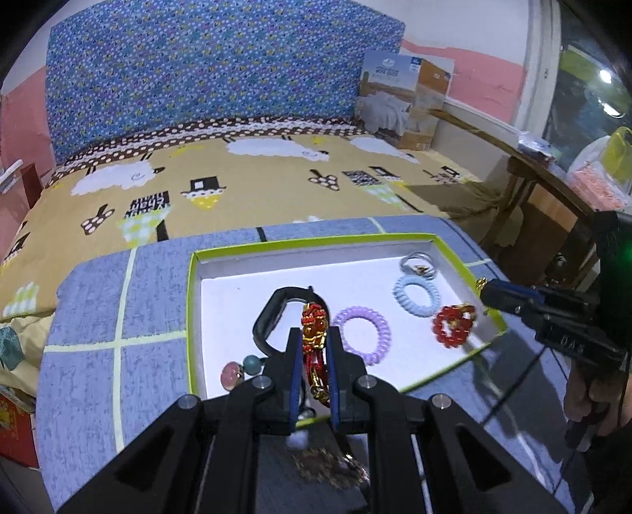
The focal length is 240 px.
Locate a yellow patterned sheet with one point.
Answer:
[257,182]

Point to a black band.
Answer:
[277,312]

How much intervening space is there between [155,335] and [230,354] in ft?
0.227

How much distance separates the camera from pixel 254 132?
0.892 metres

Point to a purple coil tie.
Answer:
(363, 334)

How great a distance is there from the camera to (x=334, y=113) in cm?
119.2

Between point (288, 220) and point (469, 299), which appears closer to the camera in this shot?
point (469, 299)

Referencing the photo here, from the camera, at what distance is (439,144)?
1.130 metres

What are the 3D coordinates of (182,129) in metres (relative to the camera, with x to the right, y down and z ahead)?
(-0.583, -0.638, 0.838)

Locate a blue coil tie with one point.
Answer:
(417,294)

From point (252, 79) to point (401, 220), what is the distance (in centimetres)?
107.7

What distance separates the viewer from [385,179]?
2.198ft

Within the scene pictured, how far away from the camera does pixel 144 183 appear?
48.3 cm

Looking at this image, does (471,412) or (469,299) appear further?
(469,299)

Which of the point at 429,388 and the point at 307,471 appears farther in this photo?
the point at 429,388

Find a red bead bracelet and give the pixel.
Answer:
[452,326]

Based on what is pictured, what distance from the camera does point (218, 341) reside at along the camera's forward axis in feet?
0.575

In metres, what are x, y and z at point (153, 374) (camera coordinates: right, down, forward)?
(-0.121, 0.078, 0.143)

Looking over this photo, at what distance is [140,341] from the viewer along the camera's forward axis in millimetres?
159

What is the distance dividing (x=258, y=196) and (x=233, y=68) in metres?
0.877

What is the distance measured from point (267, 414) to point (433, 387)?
0.542ft

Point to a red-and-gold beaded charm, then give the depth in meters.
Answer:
(314, 320), 0.125 meters

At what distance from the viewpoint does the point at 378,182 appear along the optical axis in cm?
64.0
